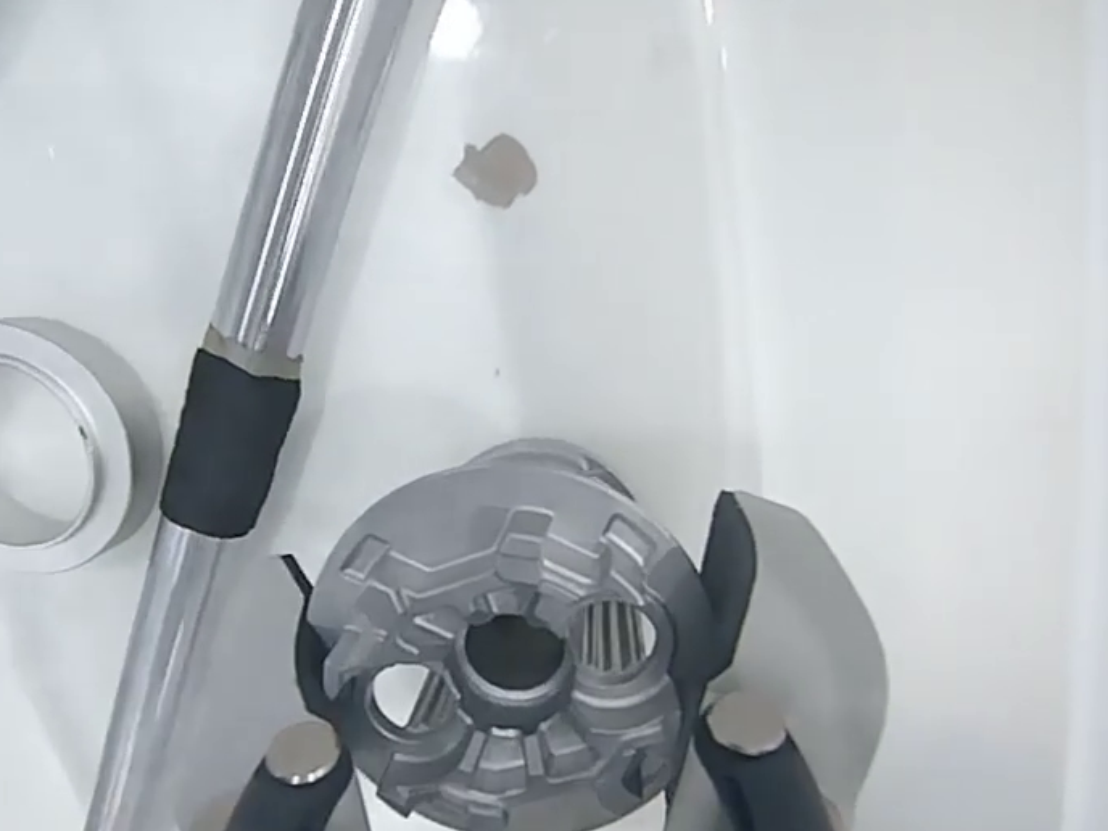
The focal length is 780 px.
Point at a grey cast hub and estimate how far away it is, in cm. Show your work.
Location: (545, 625)
Opposite edges: (445, 470), (591, 826)
Size in pixels = sqrt((591 - 445)^2 + (826 - 470)^2) = 385 px
True size: about 5.3 cm
Distance = focal length * true size / size in pixels = 780 * 5.3 / 385 = 10.7 cm
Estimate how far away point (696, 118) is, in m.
0.132
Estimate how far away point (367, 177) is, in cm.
13.9
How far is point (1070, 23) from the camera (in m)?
0.123
